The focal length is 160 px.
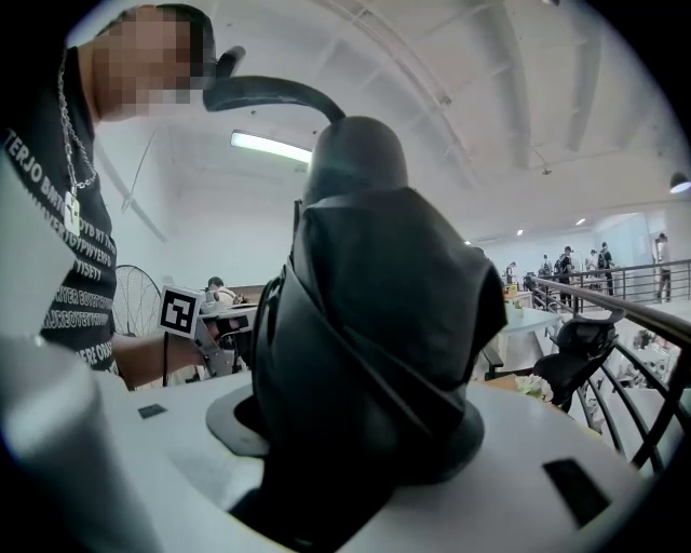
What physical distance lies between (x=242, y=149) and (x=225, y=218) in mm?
995

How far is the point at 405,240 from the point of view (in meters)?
0.07

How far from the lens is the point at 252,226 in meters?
2.26

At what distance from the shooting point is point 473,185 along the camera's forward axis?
2953 millimetres

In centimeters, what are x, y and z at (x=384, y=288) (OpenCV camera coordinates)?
(1.8, 0.5, 7.3)

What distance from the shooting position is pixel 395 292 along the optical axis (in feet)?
0.24

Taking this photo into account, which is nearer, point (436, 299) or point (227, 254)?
point (436, 299)

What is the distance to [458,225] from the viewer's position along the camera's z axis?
359.4 cm

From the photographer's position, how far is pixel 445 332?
6.9 centimetres

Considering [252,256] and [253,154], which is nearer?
[253,154]

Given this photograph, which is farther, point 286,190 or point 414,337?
point 286,190

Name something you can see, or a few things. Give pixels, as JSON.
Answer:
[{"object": "umbrella", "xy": [378, 325]}]

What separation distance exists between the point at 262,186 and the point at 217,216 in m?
0.85

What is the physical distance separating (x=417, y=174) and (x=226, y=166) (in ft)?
10.89

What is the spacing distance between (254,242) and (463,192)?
4.72 meters

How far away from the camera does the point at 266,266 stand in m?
2.46

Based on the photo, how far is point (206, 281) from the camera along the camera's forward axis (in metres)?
1.89

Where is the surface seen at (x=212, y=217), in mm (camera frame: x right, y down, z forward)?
(-1905, -881, 1868)
